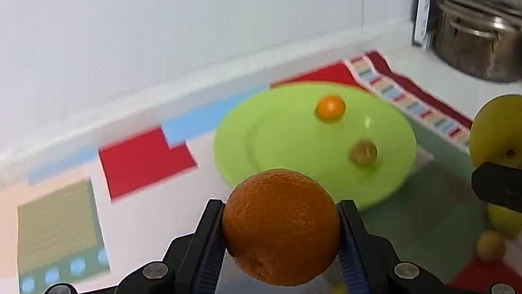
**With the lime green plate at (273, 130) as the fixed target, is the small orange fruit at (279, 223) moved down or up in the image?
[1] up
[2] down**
[1]

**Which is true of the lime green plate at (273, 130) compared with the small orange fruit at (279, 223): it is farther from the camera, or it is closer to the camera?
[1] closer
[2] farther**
[2]

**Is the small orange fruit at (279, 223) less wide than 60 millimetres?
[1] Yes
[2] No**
[1]

